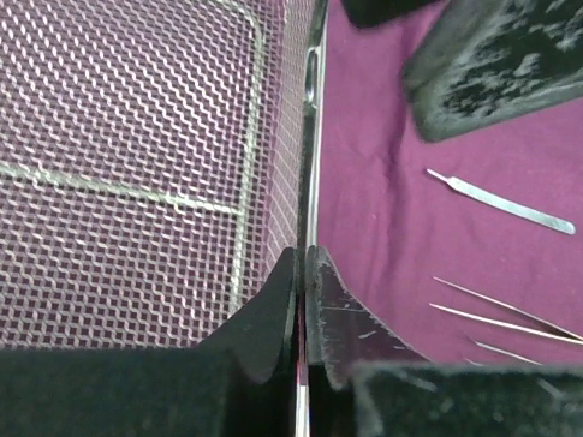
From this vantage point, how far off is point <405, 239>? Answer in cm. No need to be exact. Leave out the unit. 32
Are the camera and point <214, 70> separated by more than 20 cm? Yes.
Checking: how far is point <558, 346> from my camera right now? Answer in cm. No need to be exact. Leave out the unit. 33
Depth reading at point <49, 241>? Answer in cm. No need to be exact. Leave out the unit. 26
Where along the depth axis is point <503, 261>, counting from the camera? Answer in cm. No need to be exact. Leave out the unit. 34
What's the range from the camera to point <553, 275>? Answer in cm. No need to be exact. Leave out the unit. 35
